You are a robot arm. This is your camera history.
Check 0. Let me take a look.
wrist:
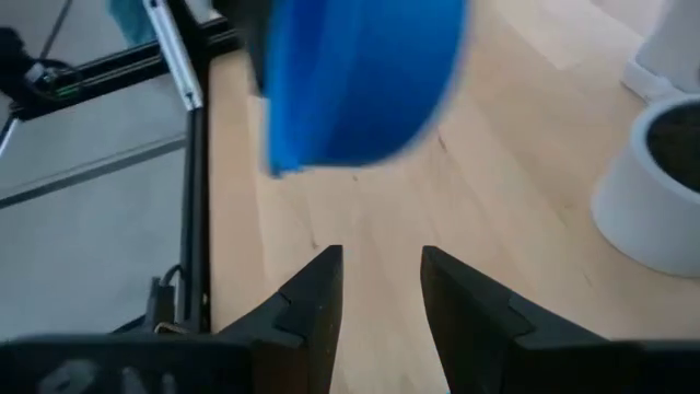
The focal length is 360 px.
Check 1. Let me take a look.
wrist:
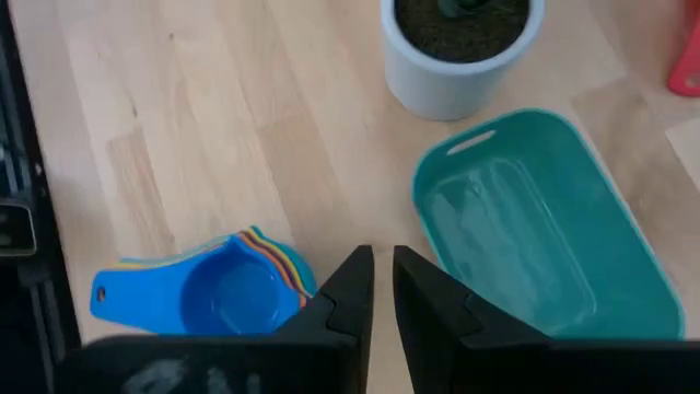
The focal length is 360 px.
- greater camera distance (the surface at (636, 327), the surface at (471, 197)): The surface at (471, 197)
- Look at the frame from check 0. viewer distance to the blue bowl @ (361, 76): 7.8 centimetres
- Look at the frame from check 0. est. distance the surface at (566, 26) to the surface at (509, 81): 11.3 centimetres
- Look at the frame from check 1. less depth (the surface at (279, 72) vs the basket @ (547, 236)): The basket @ (547, 236)
